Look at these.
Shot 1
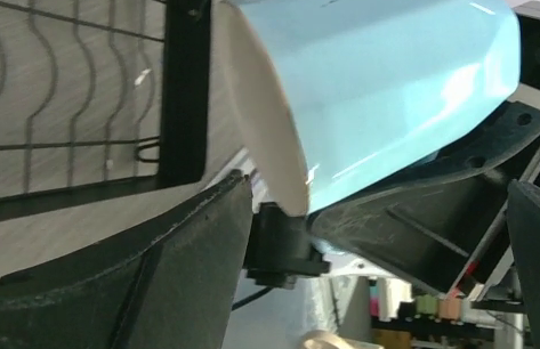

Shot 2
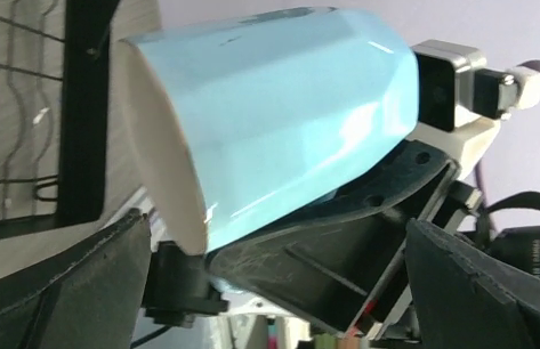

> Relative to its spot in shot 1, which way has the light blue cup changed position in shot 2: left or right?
left
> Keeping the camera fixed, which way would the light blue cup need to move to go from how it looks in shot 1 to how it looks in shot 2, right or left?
left
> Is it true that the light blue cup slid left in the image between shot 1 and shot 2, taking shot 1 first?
yes
